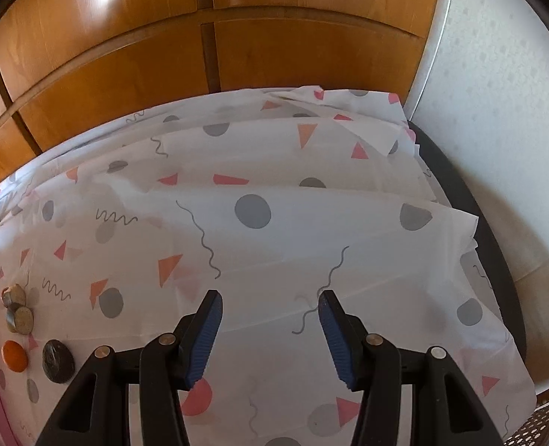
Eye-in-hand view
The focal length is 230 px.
**What's the depth to the point at (181, 101), in inches? No need to be exact.**
Roughly 12 in from the viewpoint.

**What's the depth to the point at (154, 254), in inches? No need to be exact.**
Roughly 8 in from the viewpoint.

**What's the depth to the point at (386, 247), in inches? No need to be exact.**
Roughly 7 in from the viewpoint.

**What's the depth to the point at (292, 249), in inches? No need to be exact.**
Roughly 8 in from the viewpoint.

